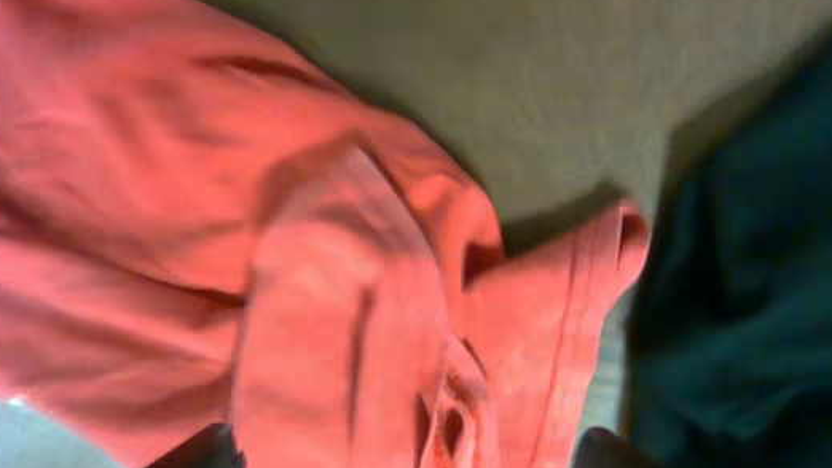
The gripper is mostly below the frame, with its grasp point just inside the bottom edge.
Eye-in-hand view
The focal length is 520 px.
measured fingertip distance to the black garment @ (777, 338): 141 mm
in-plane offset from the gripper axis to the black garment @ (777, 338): right 121 mm, down 20 mm
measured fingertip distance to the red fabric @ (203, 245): 174 mm
